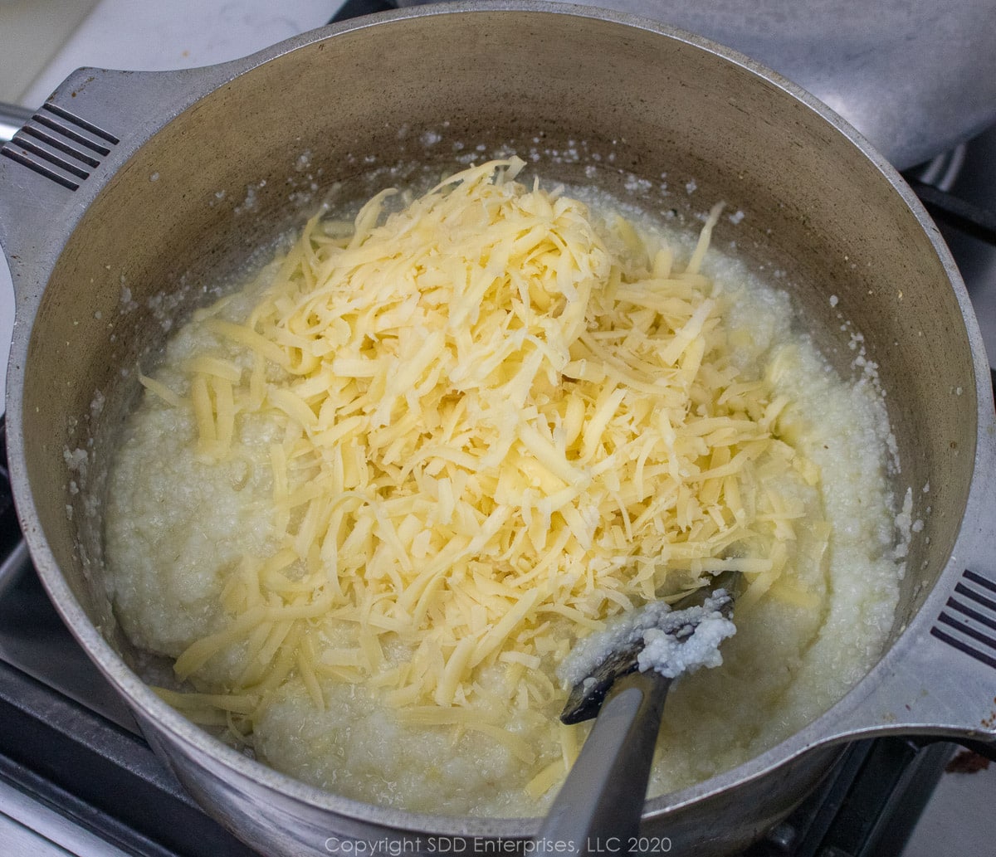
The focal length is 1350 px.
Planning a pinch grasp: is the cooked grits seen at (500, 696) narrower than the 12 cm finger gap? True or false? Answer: false
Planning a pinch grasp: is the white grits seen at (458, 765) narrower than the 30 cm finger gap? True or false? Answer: true
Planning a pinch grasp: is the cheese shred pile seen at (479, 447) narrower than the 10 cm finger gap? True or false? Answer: false
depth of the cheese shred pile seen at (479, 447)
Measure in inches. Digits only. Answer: 13.6
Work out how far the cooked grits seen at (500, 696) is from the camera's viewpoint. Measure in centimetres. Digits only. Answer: 33.1
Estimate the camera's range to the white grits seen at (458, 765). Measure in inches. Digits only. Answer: 12.8
